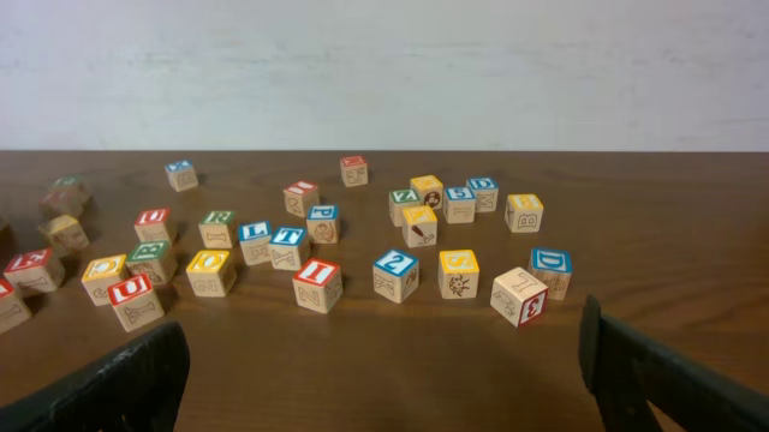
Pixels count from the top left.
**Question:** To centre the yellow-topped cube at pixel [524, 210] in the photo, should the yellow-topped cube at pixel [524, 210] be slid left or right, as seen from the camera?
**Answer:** Left.

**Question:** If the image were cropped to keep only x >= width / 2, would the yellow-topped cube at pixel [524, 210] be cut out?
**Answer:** No.

